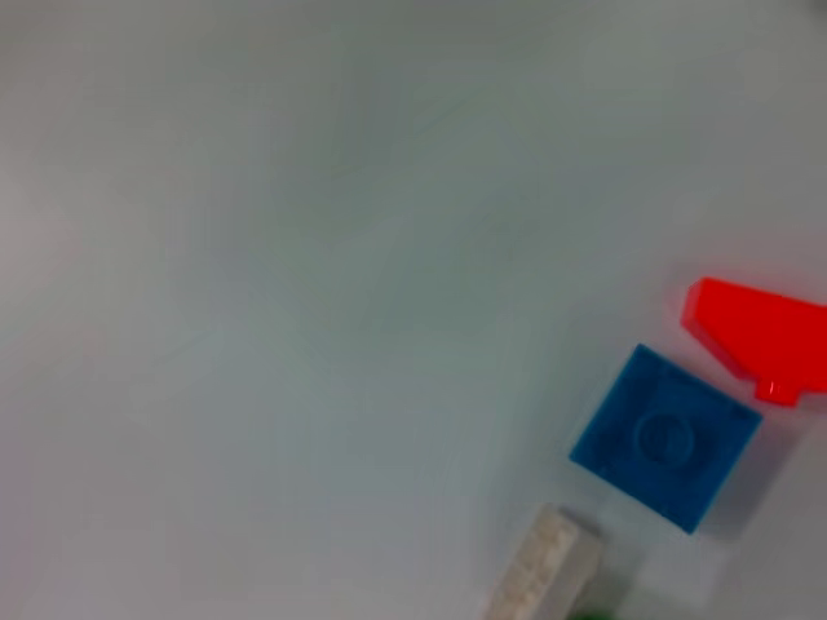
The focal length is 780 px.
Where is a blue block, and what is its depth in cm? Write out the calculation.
Position in the image: (667, 435)
Opposite edges: (605, 400), (727, 475)
Apparent size = √((727 - 605)² + (475 - 400)²) = 143 px
Physical size ≈ 3.2 cm
Distance = focal length × physical size / apparent size = 780 × 3.2 / 143 = 17.5 cm
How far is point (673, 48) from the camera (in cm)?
20.3
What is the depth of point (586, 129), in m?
0.203
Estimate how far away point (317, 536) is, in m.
0.200
